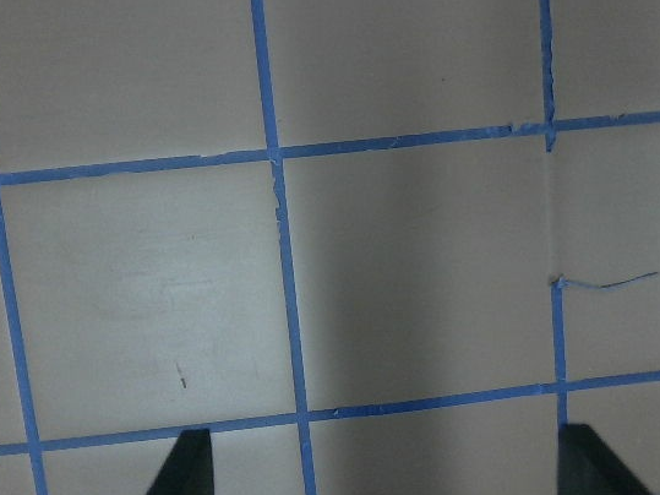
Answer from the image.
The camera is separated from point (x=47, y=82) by 47 centimetres.
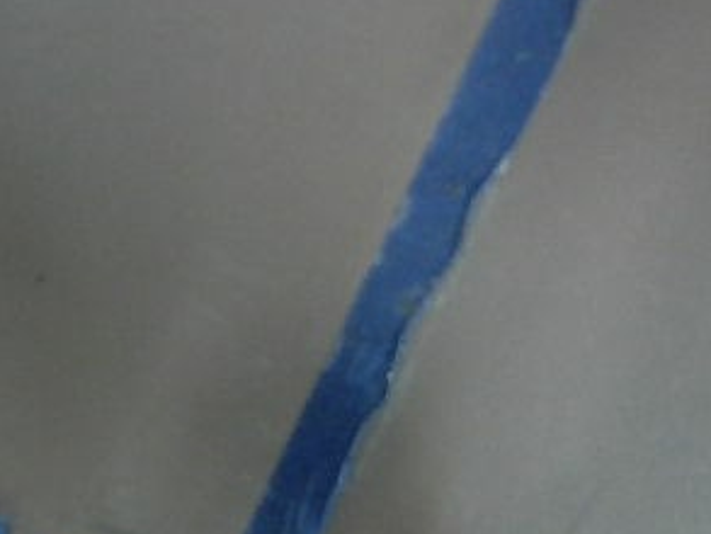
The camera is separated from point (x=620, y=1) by 14 centimetres.
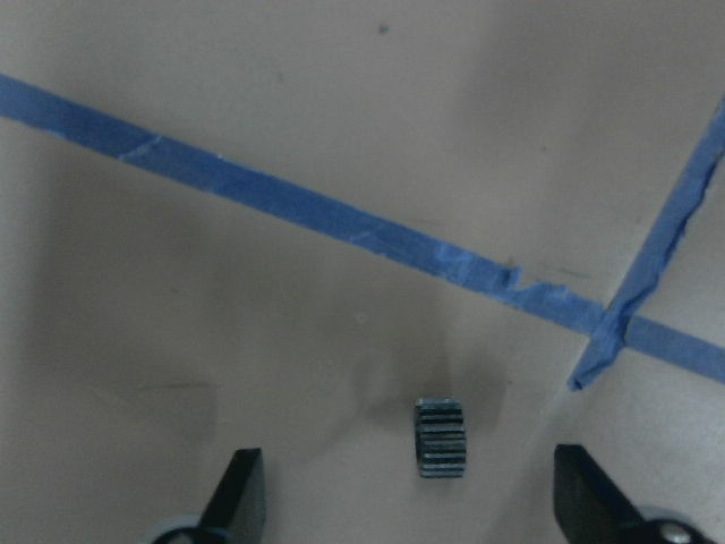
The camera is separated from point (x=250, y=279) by 15 centimetres.
